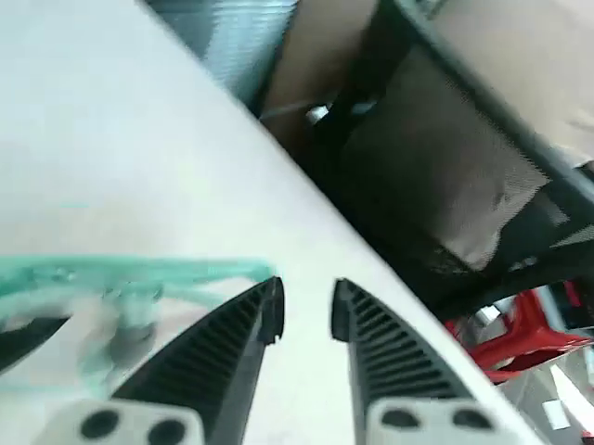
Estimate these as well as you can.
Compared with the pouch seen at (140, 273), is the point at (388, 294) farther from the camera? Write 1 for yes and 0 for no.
1

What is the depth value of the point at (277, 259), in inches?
18.5

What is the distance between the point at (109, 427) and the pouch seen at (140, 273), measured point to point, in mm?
338

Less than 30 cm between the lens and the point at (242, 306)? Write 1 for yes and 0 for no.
1

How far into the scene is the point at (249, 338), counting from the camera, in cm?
10.4

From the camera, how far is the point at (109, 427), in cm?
7.1

